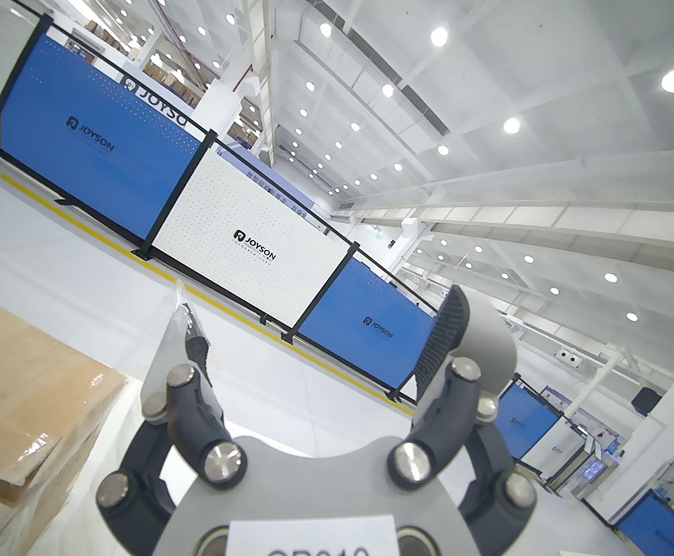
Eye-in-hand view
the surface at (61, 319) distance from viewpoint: 42.2 in
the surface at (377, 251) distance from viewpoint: 278.4 in
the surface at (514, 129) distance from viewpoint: 145.3 in
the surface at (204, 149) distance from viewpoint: 77.4 in
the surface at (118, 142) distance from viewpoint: 73.5 in
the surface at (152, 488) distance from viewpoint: 2.6 in
